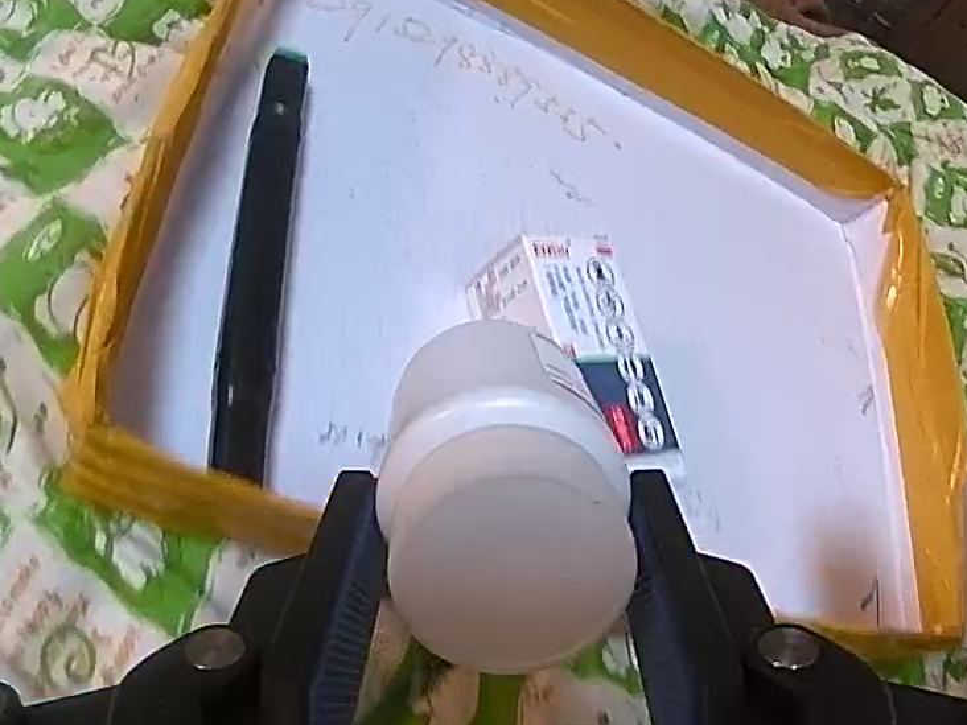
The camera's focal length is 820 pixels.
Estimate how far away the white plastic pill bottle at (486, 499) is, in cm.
10.5
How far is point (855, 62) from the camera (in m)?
0.54
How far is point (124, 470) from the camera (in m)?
0.14
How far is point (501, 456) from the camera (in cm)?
9.6
